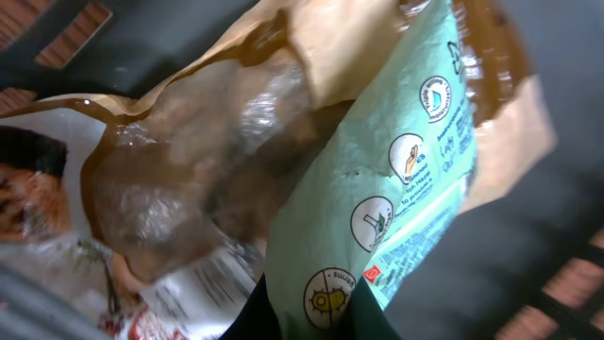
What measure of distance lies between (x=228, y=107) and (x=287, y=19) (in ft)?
0.124

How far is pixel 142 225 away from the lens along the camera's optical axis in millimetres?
105

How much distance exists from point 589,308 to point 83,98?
237 mm

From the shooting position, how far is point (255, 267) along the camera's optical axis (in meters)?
0.110

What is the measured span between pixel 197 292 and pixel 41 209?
0.058m

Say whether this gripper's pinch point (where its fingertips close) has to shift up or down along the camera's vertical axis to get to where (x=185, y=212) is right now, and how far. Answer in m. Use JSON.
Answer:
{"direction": "up", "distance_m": 0.019}

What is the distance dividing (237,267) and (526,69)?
0.150 metres

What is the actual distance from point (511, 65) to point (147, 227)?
0.162m

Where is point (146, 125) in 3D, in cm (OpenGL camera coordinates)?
(-5.5, 1.6, -10.7)

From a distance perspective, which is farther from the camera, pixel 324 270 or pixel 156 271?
pixel 156 271

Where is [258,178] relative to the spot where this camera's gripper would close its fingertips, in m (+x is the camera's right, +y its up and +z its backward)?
(-0.016, 0.031, -0.019)

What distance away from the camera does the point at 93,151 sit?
101mm

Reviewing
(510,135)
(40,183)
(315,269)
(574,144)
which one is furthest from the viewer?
(574,144)

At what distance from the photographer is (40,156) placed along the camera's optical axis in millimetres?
98

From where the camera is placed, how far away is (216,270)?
0.109 meters

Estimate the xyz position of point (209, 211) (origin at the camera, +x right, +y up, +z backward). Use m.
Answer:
(-0.034, -0.014, -0.110)

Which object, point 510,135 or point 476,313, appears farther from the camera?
point 476,313

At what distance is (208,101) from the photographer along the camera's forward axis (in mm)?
111

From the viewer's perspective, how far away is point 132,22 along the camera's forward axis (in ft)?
0.354

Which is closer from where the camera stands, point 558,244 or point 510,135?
point 510,135

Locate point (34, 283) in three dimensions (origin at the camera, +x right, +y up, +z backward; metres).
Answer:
(-0.117, -0.049, -0.132)

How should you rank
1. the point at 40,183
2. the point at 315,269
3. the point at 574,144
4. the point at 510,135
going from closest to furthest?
the point at 315,269
the point at 40,183
the point at 510,135
the point at 574,144

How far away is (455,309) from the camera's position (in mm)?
176

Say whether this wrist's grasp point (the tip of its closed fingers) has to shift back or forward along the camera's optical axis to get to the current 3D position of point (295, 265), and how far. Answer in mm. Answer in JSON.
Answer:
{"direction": "back", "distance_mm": 27}

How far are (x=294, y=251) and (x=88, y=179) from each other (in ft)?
0.256

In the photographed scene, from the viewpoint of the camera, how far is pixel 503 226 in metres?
0.172

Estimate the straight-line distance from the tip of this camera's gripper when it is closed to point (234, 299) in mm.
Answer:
30
